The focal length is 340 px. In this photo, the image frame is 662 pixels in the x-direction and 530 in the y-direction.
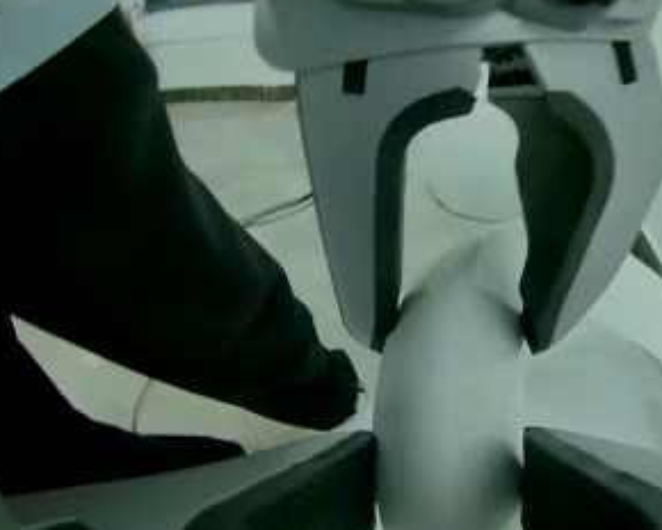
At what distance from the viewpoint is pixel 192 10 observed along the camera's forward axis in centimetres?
166.0

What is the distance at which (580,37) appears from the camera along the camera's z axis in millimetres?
63

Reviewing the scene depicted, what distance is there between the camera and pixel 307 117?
90 mm

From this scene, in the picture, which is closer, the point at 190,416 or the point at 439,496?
the point at 439,496

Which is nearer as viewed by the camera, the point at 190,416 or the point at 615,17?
the point at 615,17

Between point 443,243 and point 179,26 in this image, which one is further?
point 179,26

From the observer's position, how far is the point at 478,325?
11.1 cm

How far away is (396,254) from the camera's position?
110 mm

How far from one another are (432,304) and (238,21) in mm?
2066

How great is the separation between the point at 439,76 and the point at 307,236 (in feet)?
3.480

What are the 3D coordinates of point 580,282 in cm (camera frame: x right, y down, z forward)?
(8.4, 0.6, 9.7)

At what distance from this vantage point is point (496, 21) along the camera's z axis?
0.067m

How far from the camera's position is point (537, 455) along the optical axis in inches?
2.83

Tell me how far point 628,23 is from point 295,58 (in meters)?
0.088

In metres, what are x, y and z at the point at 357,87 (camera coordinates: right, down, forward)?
(0.005, -0.046, 0.087)

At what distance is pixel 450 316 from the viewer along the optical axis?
0.114 meters

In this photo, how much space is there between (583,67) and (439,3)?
0.044 metres

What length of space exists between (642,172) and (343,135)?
3.58 inches

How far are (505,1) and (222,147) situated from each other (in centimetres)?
167.4

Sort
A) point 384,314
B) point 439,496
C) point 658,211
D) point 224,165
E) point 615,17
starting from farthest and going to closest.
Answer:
point 224,165
point 658,211
point 384,314
point 439,496
point 615,17

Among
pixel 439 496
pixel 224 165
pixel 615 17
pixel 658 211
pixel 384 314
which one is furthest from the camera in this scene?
pixel 224 165

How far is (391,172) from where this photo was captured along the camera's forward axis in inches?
3.81

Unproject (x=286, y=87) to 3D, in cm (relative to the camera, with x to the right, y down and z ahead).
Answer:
(-27.5, -92.3, 179.1)
